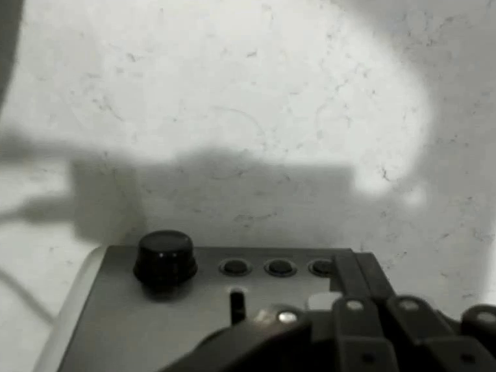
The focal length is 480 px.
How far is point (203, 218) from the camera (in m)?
0.27
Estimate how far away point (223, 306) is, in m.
0.21
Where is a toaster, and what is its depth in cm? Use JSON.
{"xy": [124, 335], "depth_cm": 18.7}
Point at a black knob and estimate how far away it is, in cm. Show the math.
Pixel: (163, 258)
Endpoints: (165, 230), (165, 290)
Span in the image = 290 - 230 = 60 px
Actual span ~ 2.8 cm
Distance = focal length * actual span / span in the image = 480 * 2.8 / 60 = 22.4 cm
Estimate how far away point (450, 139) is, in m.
0.26
